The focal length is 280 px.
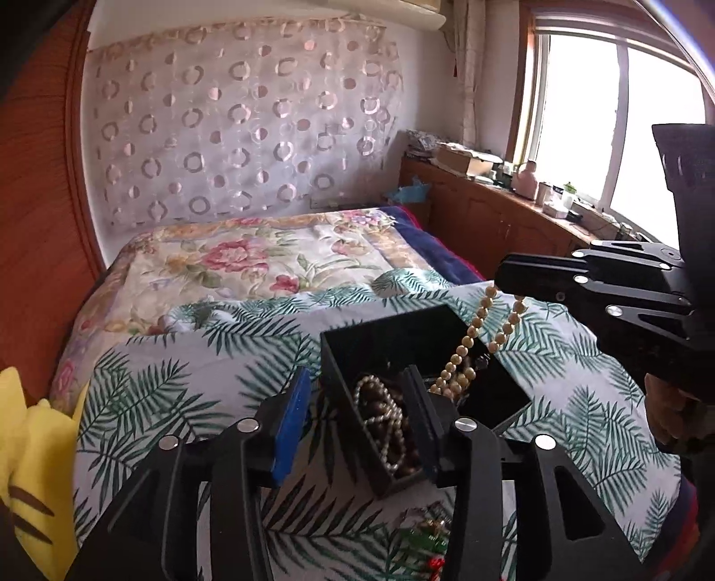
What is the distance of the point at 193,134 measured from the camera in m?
1.306

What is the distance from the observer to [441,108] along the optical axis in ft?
5.901

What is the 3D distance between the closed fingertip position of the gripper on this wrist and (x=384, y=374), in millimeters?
119

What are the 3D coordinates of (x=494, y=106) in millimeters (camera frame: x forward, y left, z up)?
(1442, -1012, 1452)

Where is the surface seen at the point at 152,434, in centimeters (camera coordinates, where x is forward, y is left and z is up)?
(16.9, 17.7, -11.3)

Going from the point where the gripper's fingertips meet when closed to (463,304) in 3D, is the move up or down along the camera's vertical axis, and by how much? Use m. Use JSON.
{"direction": "up", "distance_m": 0.035}

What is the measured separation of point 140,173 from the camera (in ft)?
4.158

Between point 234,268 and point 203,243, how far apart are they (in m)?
0.299

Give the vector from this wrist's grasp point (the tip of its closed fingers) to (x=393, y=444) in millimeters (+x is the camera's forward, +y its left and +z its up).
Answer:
(50, -27, -67)

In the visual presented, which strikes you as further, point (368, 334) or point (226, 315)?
point (226, 315)

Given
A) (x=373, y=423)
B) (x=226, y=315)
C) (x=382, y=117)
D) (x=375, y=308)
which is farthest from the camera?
(x=382, y=117)

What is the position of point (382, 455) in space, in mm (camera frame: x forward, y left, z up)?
(174, -18, -107)

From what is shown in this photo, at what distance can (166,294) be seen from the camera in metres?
0.719

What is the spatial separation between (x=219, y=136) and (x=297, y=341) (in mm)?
1810

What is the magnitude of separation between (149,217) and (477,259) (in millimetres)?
2238

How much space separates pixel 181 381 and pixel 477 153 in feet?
6.226

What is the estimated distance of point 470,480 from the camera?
5.1 cm

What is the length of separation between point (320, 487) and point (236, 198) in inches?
77.27

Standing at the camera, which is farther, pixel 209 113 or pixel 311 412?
pixel 209 113

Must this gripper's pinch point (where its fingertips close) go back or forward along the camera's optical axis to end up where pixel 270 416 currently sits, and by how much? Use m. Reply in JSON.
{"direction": "back", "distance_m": 0.049}

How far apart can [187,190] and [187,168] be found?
0.154m

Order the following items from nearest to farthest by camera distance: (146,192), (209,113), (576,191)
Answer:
(576,191)
(209,113)
(146,192)

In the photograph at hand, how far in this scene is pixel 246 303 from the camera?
73.1 cm

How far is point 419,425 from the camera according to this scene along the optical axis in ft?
0.272

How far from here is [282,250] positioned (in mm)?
1022

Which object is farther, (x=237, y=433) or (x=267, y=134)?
(x=267, y=134)

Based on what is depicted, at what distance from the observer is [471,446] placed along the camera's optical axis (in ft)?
0.205
